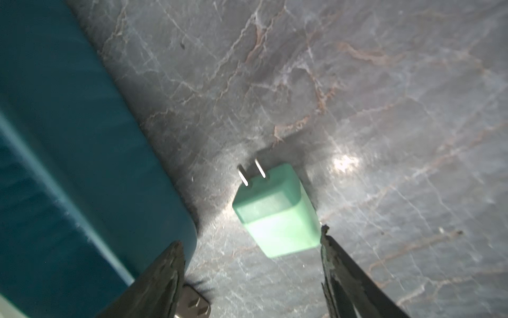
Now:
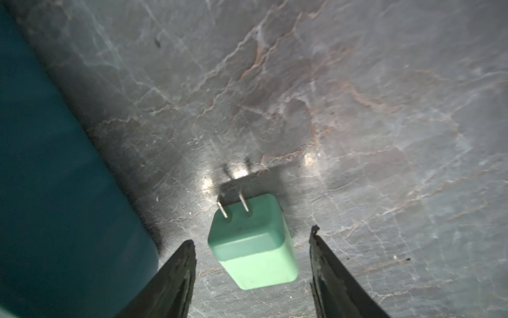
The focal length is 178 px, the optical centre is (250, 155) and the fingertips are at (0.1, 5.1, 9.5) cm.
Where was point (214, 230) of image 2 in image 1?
[236, 197]
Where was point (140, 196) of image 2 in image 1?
[179, 178]
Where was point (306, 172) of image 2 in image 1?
[318, 138]
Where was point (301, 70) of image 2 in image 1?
[297, 40]
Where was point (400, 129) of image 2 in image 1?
[410, 78]
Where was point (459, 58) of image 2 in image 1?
out of view
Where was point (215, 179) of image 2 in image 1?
[237, 154]
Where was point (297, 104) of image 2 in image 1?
[299, 73]
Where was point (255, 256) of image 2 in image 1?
[274, 217]
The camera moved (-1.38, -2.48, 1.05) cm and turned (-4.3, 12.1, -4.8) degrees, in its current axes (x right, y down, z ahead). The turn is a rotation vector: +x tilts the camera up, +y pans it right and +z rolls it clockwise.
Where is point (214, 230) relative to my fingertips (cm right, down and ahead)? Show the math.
In image 1: (236, 197)
Lens distortion: small
Corrected for the turn = (236, 197) rotated by (4.3, -12.1, 4.8) degrees = (194, 182)
Disparity in y = 182 - 230 = -48 px
Pixels from centre = 182 - 155 = 27 px
Depth = (focal length × move down - pixels from centre × move ahead) / disparity = (178 × (-2.48) - 27 × 1.05) / (-48) = (-441.44 - 28.35) / (-48) = -469.79 / (-48) = 9.8 cm
Right of the camera ≈ -2.0 cm
Down from the camera ≈ 3.8 cm
Offset = (right, down, depth) - fingertips = (-2.0, 3.8, 9.8) - (0.1, 5.1, 9.5) = (-2.1, -1.3, 0.3) cm
Between the fingers? maybe
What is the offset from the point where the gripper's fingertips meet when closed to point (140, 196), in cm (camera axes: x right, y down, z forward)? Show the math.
In image 1: (179, 178)
Lens distortion: small
Corrected for the turn = (179, 178) rotated by (4.3, -12.1, 4.8) degrees = (130, 158)
Disparity in y = 158 - 196 = -38 px
Pixels from centre = 158 - 155 = 3 px
Depth = (focal length × move down - pixels from centre × move ahead) / disparity = (178 × (-2.48) - 3 × 1.05) / (-38) = (-441.44 - 3.15) / (-38) = -444.59 / (-38) = 11.7 cm
Right of the camera ≈ -7.2 cm
Down from the camera ≈ 2.5 cm
Offset = (right, down, depth) - fingertips = (-7.2, 2.5, 11.7) - (0.1, 5.1, 9.5) = (-7.3, -2.6, 2.2) cm
Between the fingers? no
